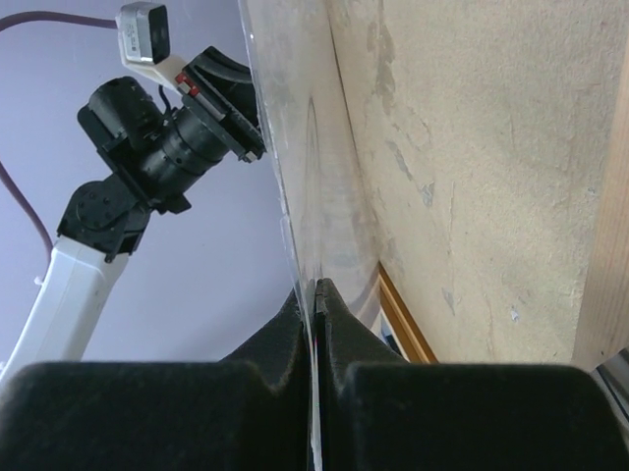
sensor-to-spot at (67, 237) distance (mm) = 406
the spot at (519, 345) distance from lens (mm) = 184
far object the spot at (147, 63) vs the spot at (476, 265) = spot at (147, 63)
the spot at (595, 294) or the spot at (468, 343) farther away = spot at (468, 343)
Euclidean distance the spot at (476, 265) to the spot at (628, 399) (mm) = 113
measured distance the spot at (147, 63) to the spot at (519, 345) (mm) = 339
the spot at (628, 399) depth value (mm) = 93
